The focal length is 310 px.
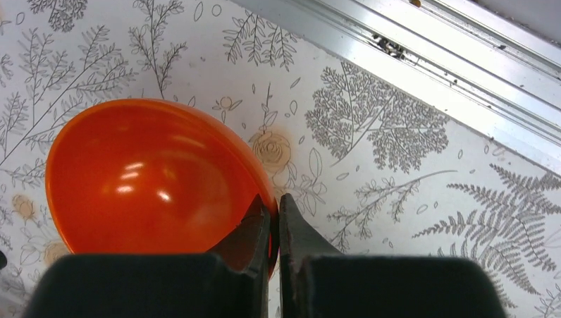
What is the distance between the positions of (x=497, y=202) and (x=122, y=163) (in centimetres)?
23.0

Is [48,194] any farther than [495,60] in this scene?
No

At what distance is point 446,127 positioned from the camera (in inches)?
7.50

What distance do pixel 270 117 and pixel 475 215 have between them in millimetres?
153

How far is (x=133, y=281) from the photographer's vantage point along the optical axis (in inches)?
1.26

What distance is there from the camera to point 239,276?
4.2cm

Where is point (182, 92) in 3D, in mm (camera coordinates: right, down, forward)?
(-65, -44, 201)

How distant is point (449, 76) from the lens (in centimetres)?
18.2

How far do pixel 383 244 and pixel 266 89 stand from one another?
0.137 metres

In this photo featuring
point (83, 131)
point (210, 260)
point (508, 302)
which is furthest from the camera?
point (508, 302)

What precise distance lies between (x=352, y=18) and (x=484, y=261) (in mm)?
189

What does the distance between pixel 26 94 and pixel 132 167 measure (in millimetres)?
127

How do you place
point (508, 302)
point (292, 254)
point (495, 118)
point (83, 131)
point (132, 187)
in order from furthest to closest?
point (508, 302) → point (495, 118) → point (132, 187) → point (83, 131) → point (292, 254)

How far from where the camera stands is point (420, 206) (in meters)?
0.207

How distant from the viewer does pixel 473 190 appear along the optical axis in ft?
0.658

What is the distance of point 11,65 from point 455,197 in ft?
1.035

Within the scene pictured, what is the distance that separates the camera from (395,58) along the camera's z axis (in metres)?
0.182

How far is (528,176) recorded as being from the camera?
195mm

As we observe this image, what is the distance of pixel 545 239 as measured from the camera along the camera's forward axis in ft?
0.675

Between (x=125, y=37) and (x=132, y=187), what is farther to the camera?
(x=125, y=37)

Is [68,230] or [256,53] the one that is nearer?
[68,230]

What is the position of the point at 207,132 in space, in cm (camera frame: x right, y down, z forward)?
(-3.1, -1.1, 12.8)

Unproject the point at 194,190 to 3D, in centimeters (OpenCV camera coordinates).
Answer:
(-4.6, 1.7, 16.2)
